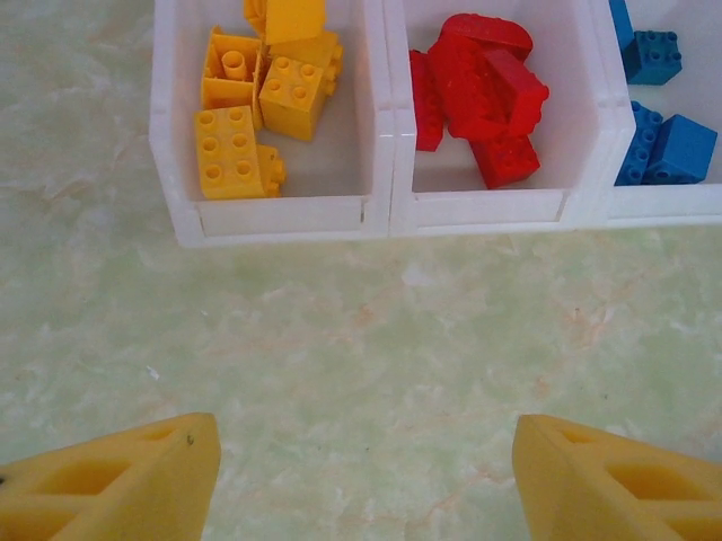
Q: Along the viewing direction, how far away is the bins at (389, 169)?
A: 23.6 centimeters.
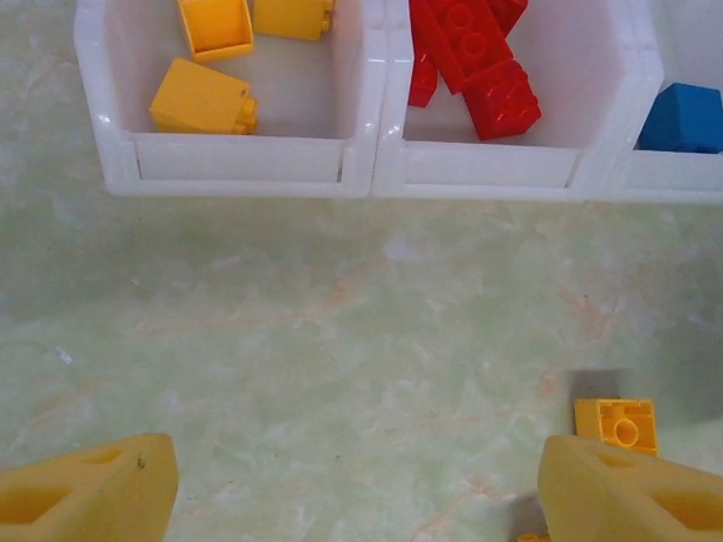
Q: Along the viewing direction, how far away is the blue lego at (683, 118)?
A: 28.6 centimeters.
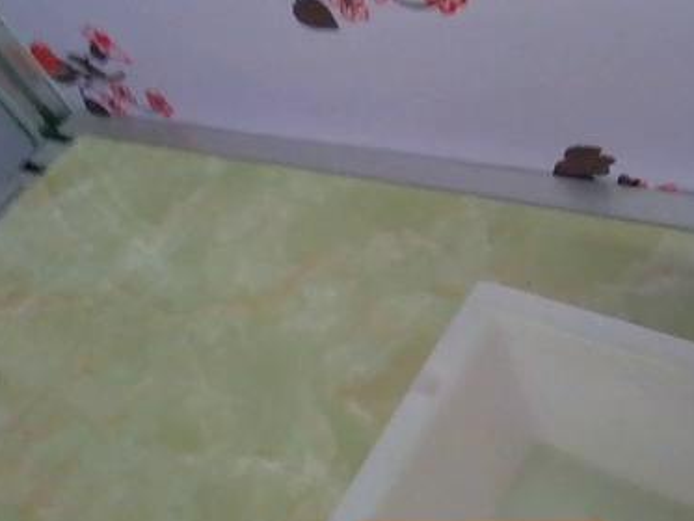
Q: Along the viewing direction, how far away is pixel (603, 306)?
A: 27.1 centimeters.
